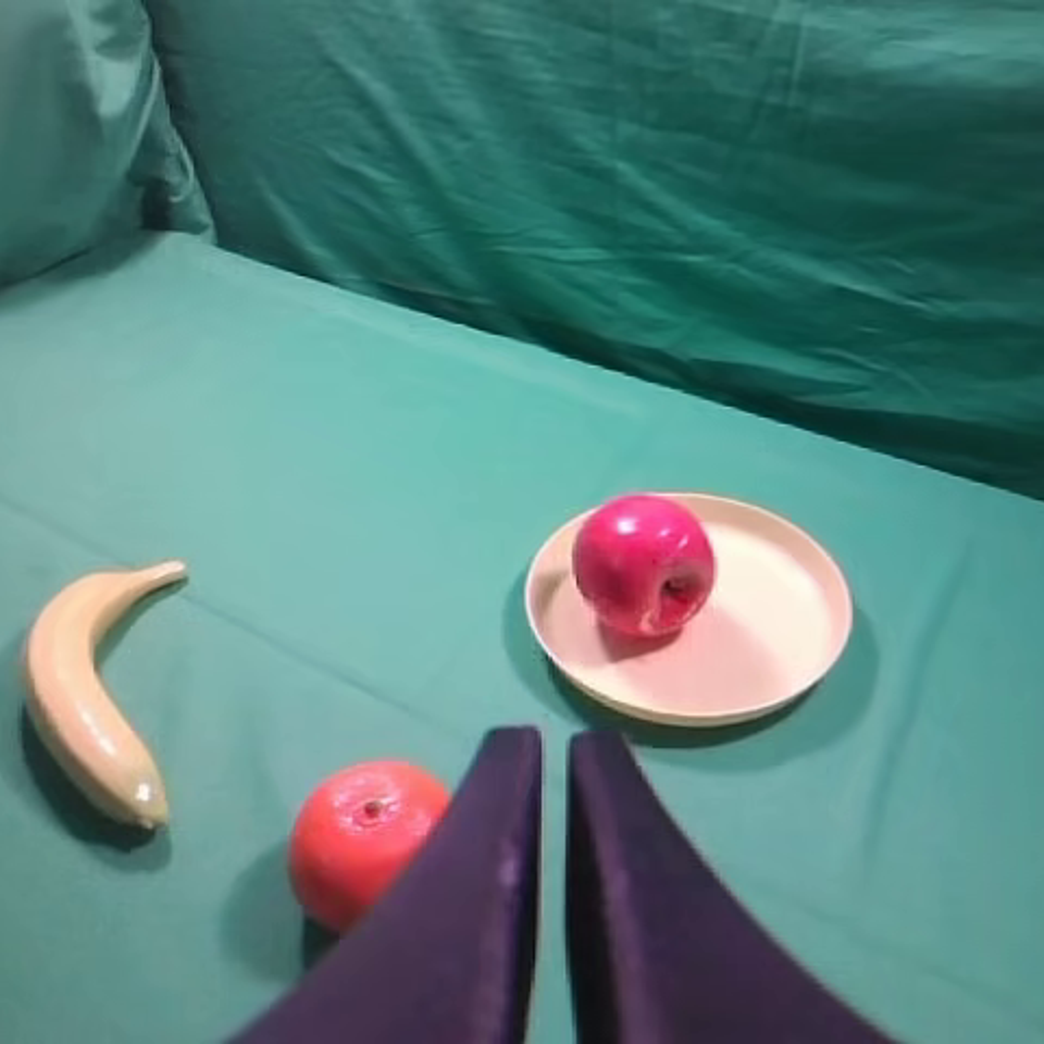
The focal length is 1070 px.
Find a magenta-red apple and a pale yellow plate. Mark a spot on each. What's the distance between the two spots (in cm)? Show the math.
Magenta-red apple: pixel (647, 566), depth ≈ 57.1 cm
Pale yellow plate: pixel (786, 620), depth ≈ 62.8 cm
Difference in the image plane ≈ 9.3 cm
Depth difference = 62.8 - 57.1 = 5.7 cm
Straight-line distance = √(difference in the image plane² + depth difference²) = √(9.3² + 5.7²) = 10.9 cm
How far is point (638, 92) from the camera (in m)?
0.754
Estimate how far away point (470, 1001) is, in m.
0.069
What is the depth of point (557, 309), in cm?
89.7
